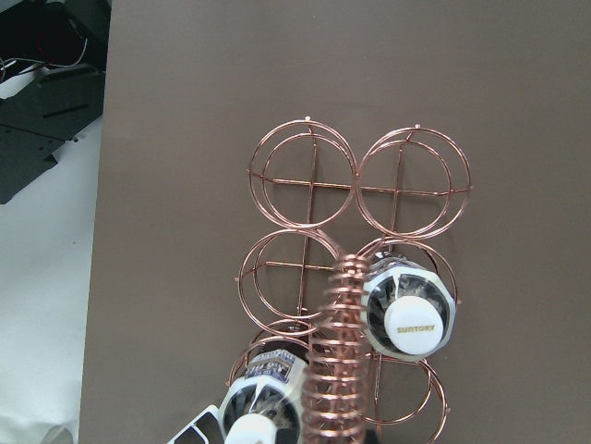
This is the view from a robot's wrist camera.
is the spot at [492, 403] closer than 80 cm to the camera Yes.
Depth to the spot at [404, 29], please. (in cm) ~44.4 cm.
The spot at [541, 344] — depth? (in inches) ~17.2 in.
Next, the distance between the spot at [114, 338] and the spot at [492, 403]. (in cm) ~41.4 cm.
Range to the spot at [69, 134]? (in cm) ~54.6 cm.
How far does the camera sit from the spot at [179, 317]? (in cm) ~47.7 cm.
